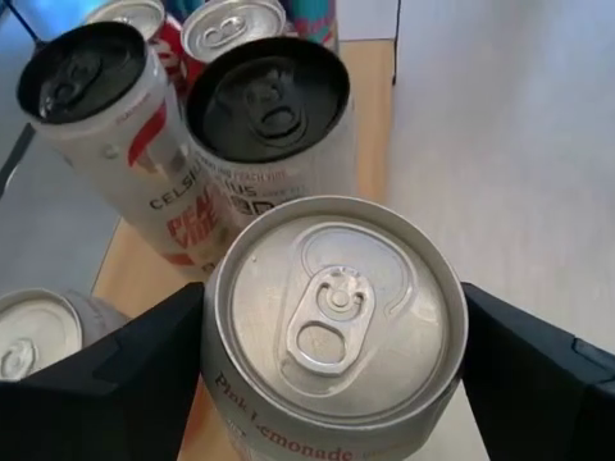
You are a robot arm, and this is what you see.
Using a depth slice that isolates whichever of the silver-topped can at x=18, y=352 and the held can at x=333, y=307 is nearer, would the slice exclude the held can at x=333, y=307?
Options: no | yes
-> no
If the held can at x=333, y=307 and the silver-topped can at x=18, y=352 were packed into a tray keeping their left-to-right order from the photo, which end would the held can at x=333, y=307 go in, left or right?
Options: right | left
-> right
If someone looks at this photo as it is, which side, right or left, should they search for the silver-topped can at x=18, y=352?
Options: right | left
-> left
If a function returns true when its first argument is nearer the camera, does `check(the held can at x=333, y=307, the silver-topped can at x=18, y=352)` return true?
Options: yes | no
-> yes
